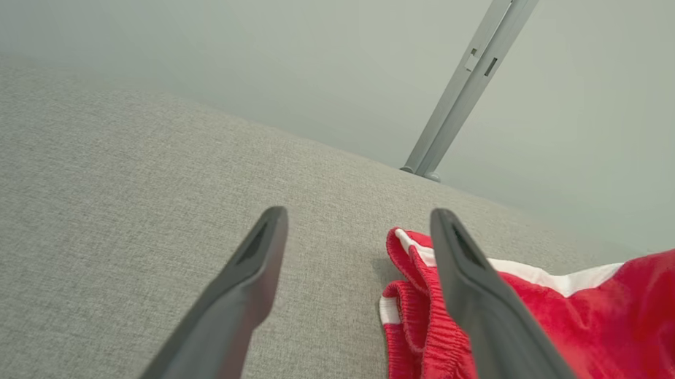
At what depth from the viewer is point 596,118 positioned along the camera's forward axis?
710 mm

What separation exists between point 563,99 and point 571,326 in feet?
1.90

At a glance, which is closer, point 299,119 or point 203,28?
point 203,28

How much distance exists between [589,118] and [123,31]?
0.91m

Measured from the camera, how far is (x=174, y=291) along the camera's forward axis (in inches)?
7.99

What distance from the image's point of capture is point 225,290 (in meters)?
0.07

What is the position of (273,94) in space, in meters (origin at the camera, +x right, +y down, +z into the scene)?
(-0.123, -0.184, 0.692)

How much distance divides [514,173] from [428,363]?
71.5 centimetres

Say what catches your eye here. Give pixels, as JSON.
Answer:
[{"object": "bunched waistband", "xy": [424, 342]}]

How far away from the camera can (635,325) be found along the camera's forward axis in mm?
250

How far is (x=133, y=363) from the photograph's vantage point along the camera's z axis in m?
0.17

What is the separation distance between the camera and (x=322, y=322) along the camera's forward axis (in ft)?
0.72

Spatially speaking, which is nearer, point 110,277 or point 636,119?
point 110,277

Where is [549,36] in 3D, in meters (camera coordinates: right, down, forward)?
(0.382, -0.276, 0.631)

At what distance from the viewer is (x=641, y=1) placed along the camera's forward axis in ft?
1.95

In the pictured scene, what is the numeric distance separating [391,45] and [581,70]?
0.37 m

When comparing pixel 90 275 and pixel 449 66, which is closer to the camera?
pixel 90 275

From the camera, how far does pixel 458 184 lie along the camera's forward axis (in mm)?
802
